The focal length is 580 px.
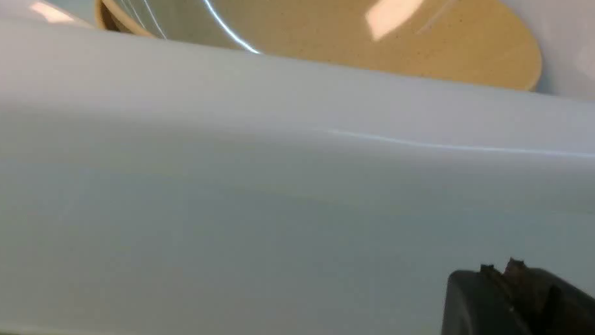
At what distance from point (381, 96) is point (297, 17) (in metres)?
0.249

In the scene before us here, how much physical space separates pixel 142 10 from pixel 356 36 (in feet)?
0.439

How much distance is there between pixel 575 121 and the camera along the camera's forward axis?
0.146m

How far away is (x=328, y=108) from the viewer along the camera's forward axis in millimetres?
133

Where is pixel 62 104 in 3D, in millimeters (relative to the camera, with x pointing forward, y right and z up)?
(121, -49, 13)

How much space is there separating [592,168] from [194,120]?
9.2 cm

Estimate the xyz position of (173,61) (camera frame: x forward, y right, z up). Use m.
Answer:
(0.134, -0.029, 0.024)

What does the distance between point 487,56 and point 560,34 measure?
4.0 centimetres

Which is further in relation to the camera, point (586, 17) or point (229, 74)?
point (586, 17)

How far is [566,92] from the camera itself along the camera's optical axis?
0.878ft

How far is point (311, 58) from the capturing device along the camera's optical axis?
368 mm

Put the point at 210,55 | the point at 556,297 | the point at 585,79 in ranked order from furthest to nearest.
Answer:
the point at 585,79 → the point at 210,55 → the point at 556,297

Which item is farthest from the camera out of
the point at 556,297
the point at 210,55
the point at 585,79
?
the point at 585,79

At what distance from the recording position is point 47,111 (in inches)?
4.79

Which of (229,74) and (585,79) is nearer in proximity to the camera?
(229,74)

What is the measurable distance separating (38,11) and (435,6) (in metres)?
0.231

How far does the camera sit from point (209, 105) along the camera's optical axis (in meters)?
0.127

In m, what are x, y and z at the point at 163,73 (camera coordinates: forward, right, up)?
(0.130, -0.030, 0.021)

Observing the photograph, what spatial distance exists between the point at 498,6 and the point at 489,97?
20.3cm

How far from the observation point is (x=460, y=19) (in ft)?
1.115

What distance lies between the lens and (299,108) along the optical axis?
13.1cm

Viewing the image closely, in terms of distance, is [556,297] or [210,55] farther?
[210,55]

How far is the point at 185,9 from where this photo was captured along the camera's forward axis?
34.8 centimetres
